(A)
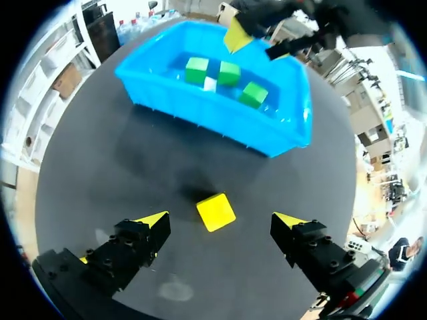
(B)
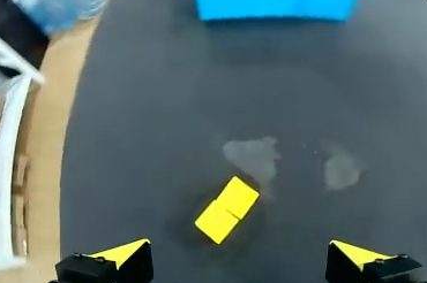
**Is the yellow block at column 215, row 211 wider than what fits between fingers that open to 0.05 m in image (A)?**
no

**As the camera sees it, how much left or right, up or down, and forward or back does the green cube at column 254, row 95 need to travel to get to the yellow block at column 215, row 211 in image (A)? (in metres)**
left by 0.050 m; down by 0.138 m; back by 0.037 m

